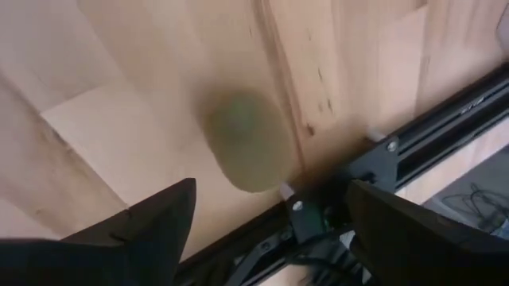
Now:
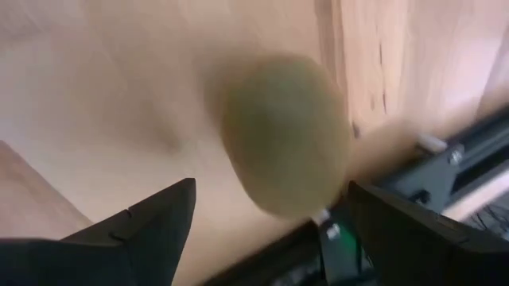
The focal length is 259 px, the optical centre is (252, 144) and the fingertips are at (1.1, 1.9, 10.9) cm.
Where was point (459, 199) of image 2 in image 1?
[407, 182]
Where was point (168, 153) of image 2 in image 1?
[175, 152]
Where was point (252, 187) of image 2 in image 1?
[230, 174]
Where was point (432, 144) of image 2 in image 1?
[375, 136]
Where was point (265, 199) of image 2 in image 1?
[240, 181]
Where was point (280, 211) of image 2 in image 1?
[252, 189]
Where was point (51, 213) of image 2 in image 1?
[97, 194]
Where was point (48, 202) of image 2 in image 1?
[97, 188]
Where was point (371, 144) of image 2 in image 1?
[326, 139]
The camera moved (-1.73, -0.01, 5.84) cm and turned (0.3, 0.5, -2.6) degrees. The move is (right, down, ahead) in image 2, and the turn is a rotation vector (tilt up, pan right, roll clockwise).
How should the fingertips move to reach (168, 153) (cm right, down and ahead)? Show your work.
In image 1: (175, 152)
Lens distortion: small
With the camera's turn undone = (175, 152) rotated by (-0.3, -0.5, 2.6) degrees = (172, 150)
Disparity in x = 172 − 168 = 4 px, too small to triangulate
Depth by eye ≈ 11.8 cm
Right of the camera = (x − centre x) × depth ÷ focal length = (168 − 252) × 11.8 ÷ 259 = -3.8 cm
Down from the camera = (y − centre y) × depth ÷ focal length = (153 − 144) × 11.8 ÷ 259 = 0.4 cm
Offset = (right, down, depth) − fingertips = (-3.8, 0.4, 11.8) − (1.1, 1.9, 10.9) = (-4.9, -1.5, 0.9) cm
Between the fingers? maybe
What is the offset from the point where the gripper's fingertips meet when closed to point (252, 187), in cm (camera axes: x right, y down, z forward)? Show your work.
In image 1: (230, 174)
Lens distortion: small
With the camera's turn undone = (230, 174) rotated by (-0.3, -0.5, 2.6) degrees = (226, 174)
Disparity in x = 226 − 252 = -26 px
Pixels from centre = 226 − 252 = -26 px
Depth = (focal length × move right − pixels from centre × move ahead) ÷ disparity = (259 × (-1.73) − (-26) × 5.84) ÷ (-26) = (-448.07 − (-151.84)) ÷ (-26) = -296.23 ÷ (-26) = 11.4 cm
Right of the camera = (x − centre x) × depth ÷ focal length = (252 − 252) × 11.4 ÷ 259 = 0.0 cm
Down from the camera = (y − centre y) × depth ÷ focal length = (187 − 144) × 11.4 ÷ 259 = 1.9 cm
Offset = (right, down, depth) − fingertips = (0.0, 1.9, 11.4) − (1.1, 1.9, 10.9) = (-1.1, 0.0, 0.5) cm
Between the fingers? yes
